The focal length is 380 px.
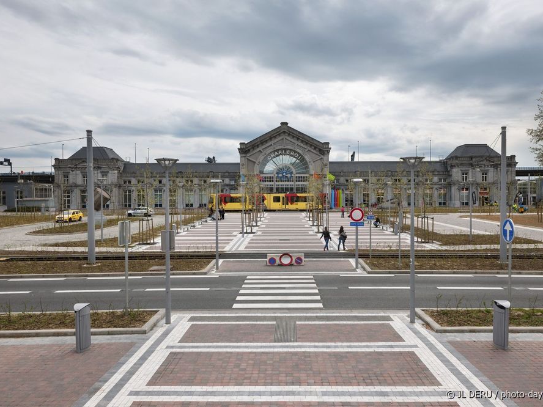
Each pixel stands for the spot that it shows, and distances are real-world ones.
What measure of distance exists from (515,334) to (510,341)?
66cm

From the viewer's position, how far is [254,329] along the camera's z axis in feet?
35.8

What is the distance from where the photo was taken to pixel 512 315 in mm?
11529

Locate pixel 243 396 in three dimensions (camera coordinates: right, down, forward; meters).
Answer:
(-0.53, 3.71, 7.27)

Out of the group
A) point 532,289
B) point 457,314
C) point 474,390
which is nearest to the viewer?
point 474,390

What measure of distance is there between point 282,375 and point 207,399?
170 cm

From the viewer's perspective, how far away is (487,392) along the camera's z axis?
728 cm

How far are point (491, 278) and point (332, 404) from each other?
13.8m

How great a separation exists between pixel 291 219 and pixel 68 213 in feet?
101

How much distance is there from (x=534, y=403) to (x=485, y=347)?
8.30ft

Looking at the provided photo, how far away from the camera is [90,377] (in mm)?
8180

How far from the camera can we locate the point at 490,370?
8.14m

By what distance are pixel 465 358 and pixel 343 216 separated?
5171 cm

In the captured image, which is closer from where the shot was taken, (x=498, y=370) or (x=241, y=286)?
(x=498, y=370)

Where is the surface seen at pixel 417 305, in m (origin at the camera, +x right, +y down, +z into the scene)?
(5.12, 3.57, 13.13)

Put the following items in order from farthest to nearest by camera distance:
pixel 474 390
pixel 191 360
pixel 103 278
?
pixel 103 278
pixel 191 360
pixel 474 390

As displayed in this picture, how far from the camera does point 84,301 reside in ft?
46.7

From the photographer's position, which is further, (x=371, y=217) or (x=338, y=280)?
(x=371, y=217)

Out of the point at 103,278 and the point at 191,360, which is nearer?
the point at 191,360

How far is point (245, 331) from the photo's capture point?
10.8m

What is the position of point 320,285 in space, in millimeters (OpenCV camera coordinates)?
(2109, 3536, 16322)

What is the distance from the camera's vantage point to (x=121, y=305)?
44.9 ft

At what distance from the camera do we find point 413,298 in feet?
37.3
